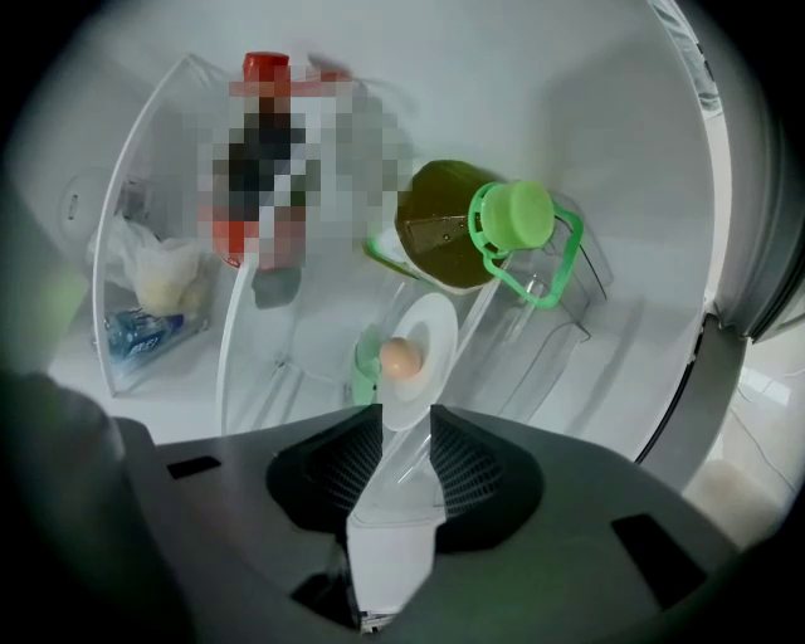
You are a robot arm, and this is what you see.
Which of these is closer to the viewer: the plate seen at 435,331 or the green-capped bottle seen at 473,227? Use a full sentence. Of the plate seen at 435,331 and the green-capped bottle seen at 473,227, the camera is closer to the green-capped bottle.
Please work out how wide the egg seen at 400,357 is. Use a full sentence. Measured across, the egg seen at 400,357 comes to 43 millimeters.
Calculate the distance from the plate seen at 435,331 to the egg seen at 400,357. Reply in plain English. Straight-line distance, the plate seen at 435,331 to the egg seen at 400,357: 43 millimeters.
